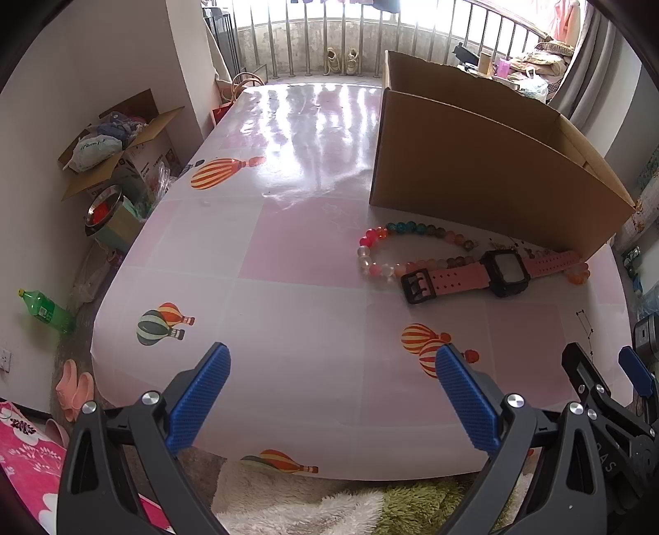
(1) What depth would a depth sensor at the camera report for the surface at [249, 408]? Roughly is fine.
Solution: 0.14 m
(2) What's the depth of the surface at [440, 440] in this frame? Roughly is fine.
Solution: 0.13 m
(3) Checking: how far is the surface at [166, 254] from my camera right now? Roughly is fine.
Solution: 0.20 m
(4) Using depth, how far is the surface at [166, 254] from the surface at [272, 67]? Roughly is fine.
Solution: 2.20 m
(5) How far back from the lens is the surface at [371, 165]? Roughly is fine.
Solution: 0.25 m
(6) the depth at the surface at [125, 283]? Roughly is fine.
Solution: 0.18 m
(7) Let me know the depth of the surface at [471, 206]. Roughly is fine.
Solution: 0.19 m
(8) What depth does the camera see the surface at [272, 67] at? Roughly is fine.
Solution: 1.54 m
